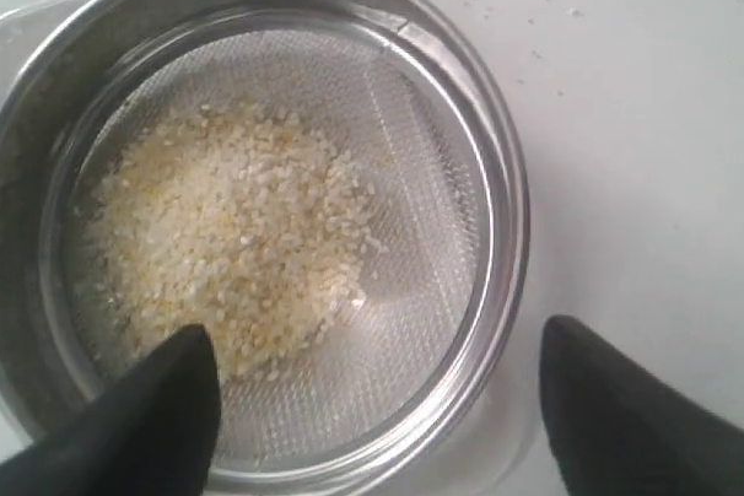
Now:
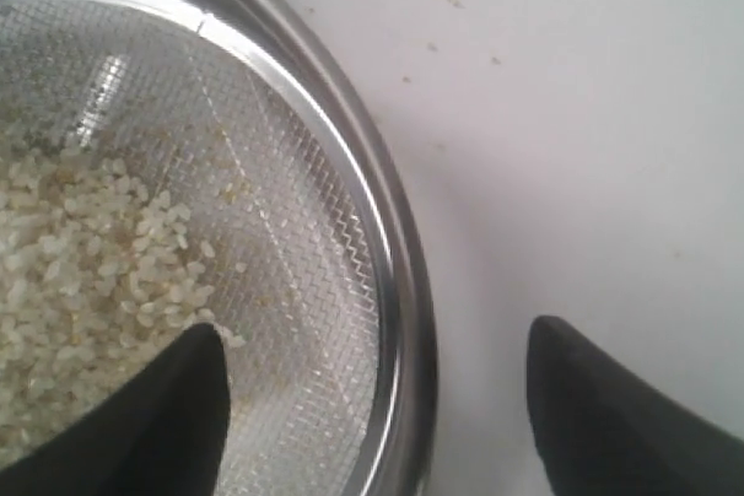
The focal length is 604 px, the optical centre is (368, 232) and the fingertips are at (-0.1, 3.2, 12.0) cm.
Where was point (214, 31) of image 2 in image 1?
[390, 56]
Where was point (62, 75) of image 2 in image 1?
[282, 79]
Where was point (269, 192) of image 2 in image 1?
[409, 165]
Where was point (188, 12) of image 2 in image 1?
[375, 44]
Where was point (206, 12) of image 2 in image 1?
[387, 44]
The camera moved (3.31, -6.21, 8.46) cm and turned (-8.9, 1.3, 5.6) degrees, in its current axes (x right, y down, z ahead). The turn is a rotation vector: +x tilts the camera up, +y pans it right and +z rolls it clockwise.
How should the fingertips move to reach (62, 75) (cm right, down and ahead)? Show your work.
In image 1: (282, 79)
Lens distortion: small
With the camera's turn undone = (282, 79) rotated by (8.9, -1.3, -5.6) degrees = (243, -16)
Disparity in x = 243 - 62 = 181 px
Pixels from centre = 243 - 368 = -125 px
Depth = (focal length * move right - pixels from centre * move ahead) / disparity = (604 * 3.31 - (-125) * 8.46) / 181 = (1999.24 - (-1057.5)) / 181 = 3056.74 / 181 = 16.9 cm
Right of the camera = (x - centre x) * depth / focal length = (62 - 368) * 16.9 / 604 = -8.6 cm
Down from the camera = (y - centre y) * depth / focal length = (75 - 232) * 16.9 / 604 = -4.4 cm
From the fingertips = (right, down, depth) - fingertips = (-8.6, -4.4, 16.9) - (-0.1, 3.2, 12.0) = (-8.5, -7.6, 4.9) cm
Would closing now pinch that exact spot? no
